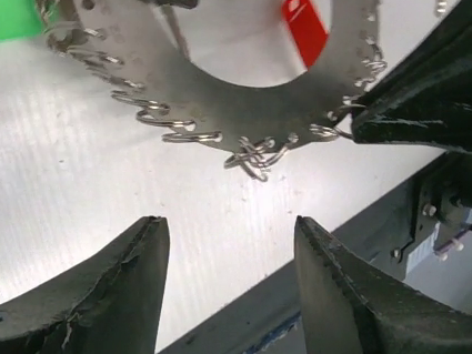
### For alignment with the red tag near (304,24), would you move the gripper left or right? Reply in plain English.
To center on the red tag near (304,24), the arm must translate right.

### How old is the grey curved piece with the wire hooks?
The photo can't show how old it is.

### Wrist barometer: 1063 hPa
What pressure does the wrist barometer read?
1063 hPa.

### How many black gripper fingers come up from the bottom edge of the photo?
Two fingers.

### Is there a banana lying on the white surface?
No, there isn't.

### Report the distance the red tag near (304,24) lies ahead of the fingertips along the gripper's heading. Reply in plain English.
Depth-wise, along the approach, the red tag near (304,24) lies in front of the fingers by 154 mm.

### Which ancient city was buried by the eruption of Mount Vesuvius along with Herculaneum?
Pompeii was buried by the eruption in 79 AD.

